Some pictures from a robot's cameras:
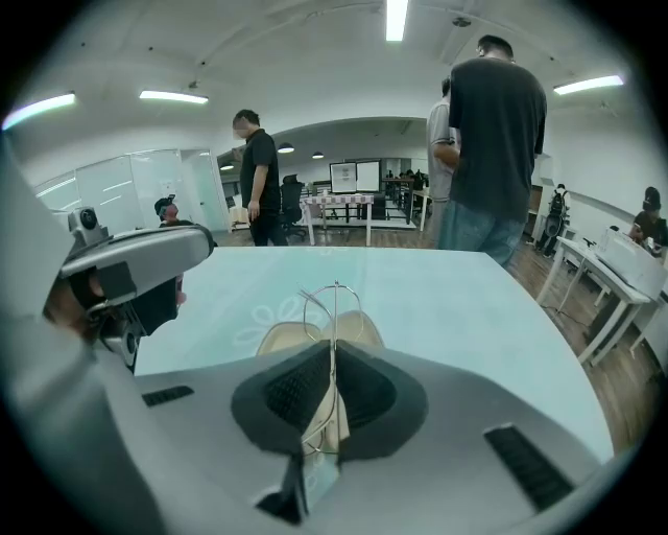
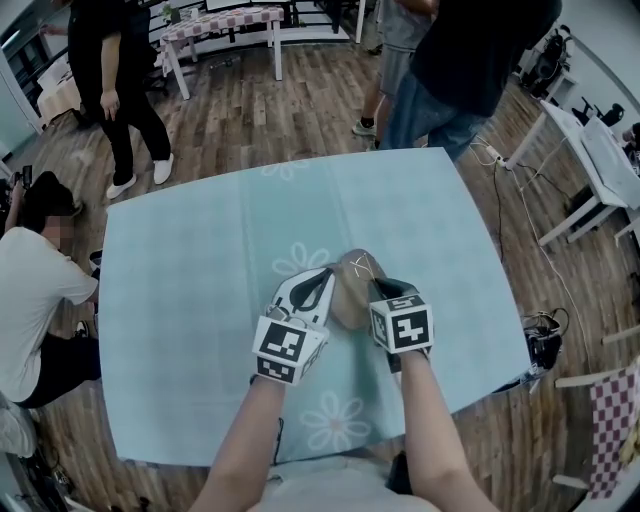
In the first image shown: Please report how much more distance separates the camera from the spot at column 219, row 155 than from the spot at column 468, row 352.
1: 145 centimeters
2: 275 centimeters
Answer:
2
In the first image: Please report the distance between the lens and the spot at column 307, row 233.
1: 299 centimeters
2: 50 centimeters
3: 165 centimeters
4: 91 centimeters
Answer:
1
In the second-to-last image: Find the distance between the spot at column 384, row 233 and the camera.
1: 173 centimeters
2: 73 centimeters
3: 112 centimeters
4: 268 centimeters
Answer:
4
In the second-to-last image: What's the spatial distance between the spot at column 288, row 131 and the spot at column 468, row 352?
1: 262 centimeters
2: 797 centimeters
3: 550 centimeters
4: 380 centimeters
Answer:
4
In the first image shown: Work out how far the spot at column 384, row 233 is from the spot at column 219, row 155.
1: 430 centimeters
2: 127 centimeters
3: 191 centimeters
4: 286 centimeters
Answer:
1
